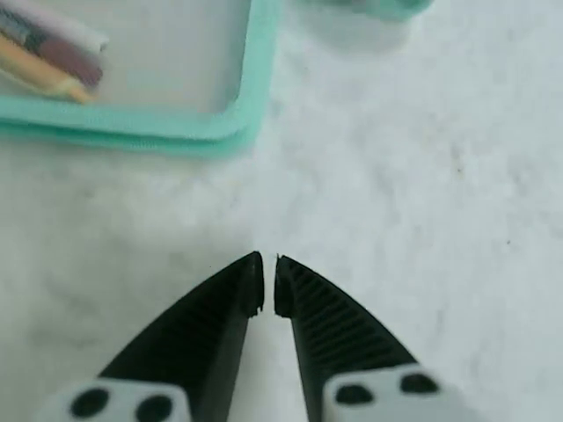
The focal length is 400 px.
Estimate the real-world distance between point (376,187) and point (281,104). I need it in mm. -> 65 mm
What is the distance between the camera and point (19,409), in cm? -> 16.1 cm
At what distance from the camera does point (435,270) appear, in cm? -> 17.9 cm
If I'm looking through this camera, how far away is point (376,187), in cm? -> 19.0 cm
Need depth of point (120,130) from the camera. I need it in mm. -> 177 mm
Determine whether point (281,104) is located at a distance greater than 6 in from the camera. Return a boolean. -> true
